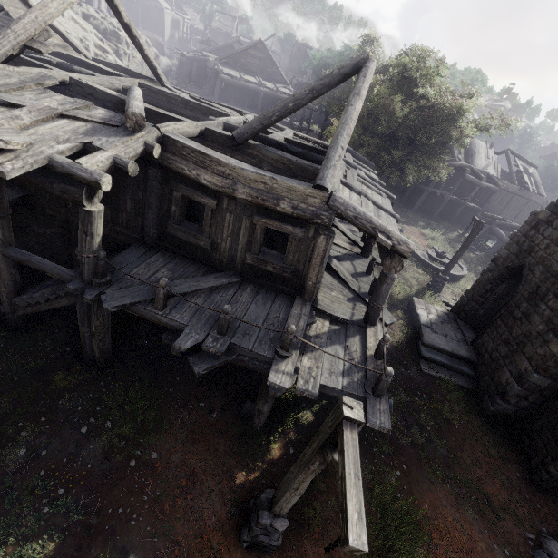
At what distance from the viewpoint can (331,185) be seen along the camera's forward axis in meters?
6.91

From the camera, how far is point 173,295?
7103 mm

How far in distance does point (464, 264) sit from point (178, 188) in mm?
23613

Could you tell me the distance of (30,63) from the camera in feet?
30.4

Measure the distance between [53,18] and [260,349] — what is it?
1113 centimetres

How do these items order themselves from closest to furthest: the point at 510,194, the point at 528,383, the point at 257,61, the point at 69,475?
the point at 69,475, the point at 528,383, the point at 257,61, the point at 510,194

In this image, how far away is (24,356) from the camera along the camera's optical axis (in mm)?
7660

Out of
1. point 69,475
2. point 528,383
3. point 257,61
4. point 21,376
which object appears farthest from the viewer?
point 257,61

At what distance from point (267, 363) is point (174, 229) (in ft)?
14.7

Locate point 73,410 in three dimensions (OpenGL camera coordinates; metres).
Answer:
(-4.98, -3.16, -7.08)

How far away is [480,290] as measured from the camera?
13902mm

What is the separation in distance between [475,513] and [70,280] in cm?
1243

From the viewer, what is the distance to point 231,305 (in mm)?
7481

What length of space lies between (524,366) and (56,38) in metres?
23.6

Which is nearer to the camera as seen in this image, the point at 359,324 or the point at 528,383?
the point at 359,324

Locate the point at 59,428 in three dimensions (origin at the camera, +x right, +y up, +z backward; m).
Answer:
(-5.01, -3.40, -6.69)

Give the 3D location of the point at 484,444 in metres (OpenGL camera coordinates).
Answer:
(7.19, -5.75, -10.21)

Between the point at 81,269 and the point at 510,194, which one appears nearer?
the point at 81,269

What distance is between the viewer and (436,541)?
721 cm

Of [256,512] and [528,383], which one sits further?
[528,383]

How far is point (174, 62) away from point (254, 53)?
36793 mm

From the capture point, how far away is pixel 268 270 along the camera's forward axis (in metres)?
8.22

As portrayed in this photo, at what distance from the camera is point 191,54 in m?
32.8
